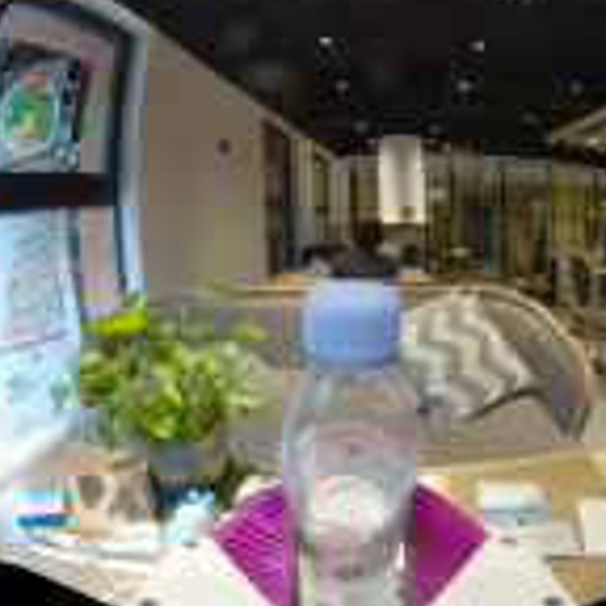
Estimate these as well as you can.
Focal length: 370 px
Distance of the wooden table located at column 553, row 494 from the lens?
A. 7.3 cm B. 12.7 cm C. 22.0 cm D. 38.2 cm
D
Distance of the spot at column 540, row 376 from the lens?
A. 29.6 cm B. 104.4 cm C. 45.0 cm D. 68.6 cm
B
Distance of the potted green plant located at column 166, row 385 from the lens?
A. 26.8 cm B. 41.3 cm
B
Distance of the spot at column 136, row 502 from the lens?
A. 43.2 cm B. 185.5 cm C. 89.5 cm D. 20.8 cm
A
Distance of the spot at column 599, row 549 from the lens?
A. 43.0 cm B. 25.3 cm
B
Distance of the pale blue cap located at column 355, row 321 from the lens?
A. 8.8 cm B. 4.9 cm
A
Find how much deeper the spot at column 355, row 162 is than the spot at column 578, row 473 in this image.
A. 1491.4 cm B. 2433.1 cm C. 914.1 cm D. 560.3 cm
D
